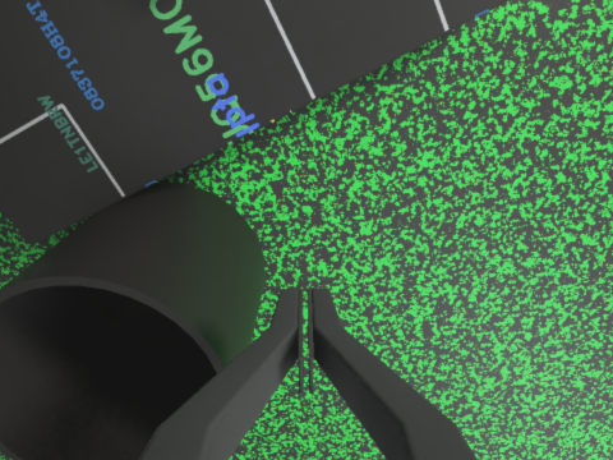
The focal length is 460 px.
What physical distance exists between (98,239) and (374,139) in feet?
0.390

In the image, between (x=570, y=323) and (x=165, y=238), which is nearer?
(x=165, y=238)

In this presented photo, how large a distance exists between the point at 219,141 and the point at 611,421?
10.34 inches

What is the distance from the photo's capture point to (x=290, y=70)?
16.8cm

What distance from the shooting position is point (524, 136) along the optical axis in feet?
0.660

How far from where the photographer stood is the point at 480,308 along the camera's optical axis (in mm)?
235

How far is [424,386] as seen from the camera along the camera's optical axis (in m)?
0.256

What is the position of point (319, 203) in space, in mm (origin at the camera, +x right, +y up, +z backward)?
(6, 12, -216)

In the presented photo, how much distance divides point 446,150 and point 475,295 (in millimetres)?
77

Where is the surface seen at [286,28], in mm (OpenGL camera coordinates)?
(-7, 71, -162)

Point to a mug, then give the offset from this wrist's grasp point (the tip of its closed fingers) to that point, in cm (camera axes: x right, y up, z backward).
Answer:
(106,343), offset (-9.6, -3.5, -10.3)

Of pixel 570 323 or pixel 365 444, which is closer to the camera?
pixel 570 323

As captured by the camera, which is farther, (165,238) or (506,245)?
(506,245)

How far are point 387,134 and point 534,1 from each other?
7.5cm

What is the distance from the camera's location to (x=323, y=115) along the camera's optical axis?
0.200 meters

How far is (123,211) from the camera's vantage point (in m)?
0.179

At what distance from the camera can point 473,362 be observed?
24.8cm

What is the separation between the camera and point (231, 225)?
203mm
